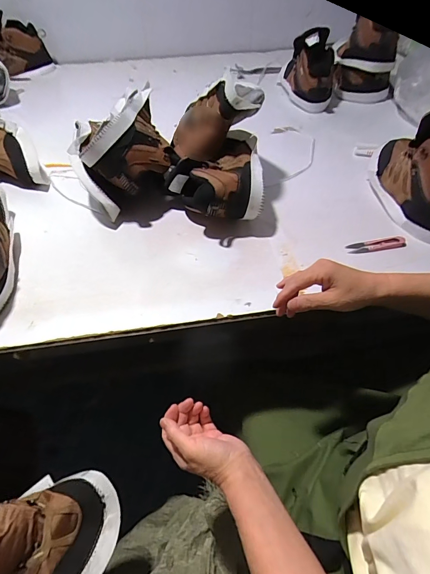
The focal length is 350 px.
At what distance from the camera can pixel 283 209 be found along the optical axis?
67.6 cm

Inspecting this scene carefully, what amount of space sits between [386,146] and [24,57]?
3.805 feet

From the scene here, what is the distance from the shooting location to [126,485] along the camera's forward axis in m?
0.831

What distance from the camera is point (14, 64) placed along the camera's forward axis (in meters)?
1.153

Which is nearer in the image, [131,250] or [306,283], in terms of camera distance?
[306,283]

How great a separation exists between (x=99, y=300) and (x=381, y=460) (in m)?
0.421

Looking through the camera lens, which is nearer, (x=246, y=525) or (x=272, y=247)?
(x=246, y=525)

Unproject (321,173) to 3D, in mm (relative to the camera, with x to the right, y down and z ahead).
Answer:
(239, -256, 778)

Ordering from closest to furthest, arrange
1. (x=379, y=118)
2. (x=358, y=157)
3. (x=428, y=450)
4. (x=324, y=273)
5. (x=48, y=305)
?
(x=428, y=450), (x=324, y=273), (x=48, y=305), (x=358, y=157), (x=379, y=118)

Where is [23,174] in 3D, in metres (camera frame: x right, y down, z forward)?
(-0.399, -0.235, 0.720)

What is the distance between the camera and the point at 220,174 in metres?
0.585

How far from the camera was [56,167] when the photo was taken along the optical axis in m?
0.773

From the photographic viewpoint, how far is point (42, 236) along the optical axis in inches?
25.36

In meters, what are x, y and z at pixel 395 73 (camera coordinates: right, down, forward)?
(0.507, -0.599, 0.969)

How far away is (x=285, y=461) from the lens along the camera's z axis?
0.552 m

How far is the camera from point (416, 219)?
60.4cm

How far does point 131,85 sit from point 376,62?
75.3cm

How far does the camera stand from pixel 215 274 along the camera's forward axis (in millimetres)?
570

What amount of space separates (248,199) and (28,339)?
15.76 inches

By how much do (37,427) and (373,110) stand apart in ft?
3.888

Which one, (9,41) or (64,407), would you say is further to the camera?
(9,41)

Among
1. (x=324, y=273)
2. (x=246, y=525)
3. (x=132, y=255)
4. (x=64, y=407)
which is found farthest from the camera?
(x=64, y=407)

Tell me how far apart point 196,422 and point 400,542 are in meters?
0.305
